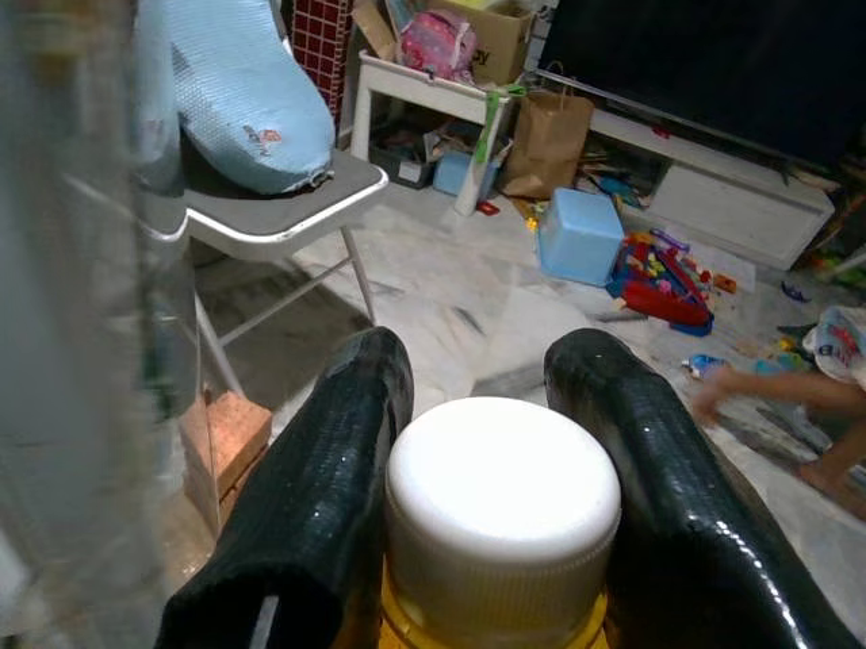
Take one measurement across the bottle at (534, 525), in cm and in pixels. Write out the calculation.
True span ≈ 2.6 cm
Edge pixels: (385, 520), (616, 529)
Span in the image = √((616 − 385)² + (529 − 520)²) = 231 px
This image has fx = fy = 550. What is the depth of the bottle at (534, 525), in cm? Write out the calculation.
Depth = focal length × true span / span in the image = 550 × 2.6 / 231 = 6.2 cm
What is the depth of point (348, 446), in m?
0.062
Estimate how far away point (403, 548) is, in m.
0.063
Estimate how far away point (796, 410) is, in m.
1.443
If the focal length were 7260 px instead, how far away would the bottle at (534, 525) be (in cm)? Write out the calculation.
Depth = focal length × true span / span in the image = 7260 × 2.6 / 231 = 81.7 cm
